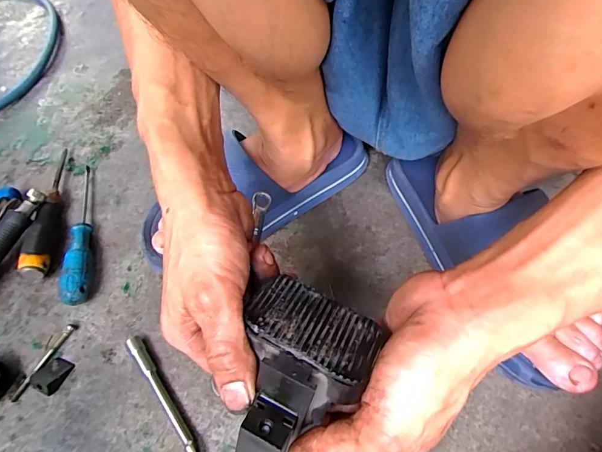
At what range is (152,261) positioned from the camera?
399 millimetres

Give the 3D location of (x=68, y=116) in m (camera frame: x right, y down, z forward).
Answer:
(-0.351, -0.165, 0.583)

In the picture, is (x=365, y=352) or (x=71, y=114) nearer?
(x=365, y=352)

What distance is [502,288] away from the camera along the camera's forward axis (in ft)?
0.620

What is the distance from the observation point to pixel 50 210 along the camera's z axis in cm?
45.3

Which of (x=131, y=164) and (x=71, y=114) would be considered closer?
(x=131, y=164)

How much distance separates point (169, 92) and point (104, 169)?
0.306 m

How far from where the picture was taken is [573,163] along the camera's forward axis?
0.202 m

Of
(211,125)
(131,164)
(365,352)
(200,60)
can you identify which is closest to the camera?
(365,352)

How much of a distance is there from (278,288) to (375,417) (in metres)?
0.088

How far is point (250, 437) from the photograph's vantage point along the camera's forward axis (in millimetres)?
197

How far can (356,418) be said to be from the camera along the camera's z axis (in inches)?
7.44

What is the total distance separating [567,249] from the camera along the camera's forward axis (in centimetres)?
19.0

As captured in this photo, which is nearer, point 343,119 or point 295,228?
point 343,119

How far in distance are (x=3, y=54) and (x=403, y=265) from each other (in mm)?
797

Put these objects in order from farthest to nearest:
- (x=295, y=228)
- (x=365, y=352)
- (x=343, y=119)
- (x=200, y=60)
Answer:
1. (x=295, y=228)
2. (x=343, y=119)
3. (x=200, y=60)
4. (x=365, y=352)

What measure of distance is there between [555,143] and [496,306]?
0.087 metres

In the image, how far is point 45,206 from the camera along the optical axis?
449mm

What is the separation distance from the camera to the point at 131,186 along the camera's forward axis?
1.617 ft

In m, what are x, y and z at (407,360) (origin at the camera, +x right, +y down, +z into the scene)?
(0.051, 0.064, 0.184)

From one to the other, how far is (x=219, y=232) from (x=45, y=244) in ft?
1.025

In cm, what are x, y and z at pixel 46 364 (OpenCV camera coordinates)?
(-23.8, 12.9, 36.3)

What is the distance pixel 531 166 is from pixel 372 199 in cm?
23.1
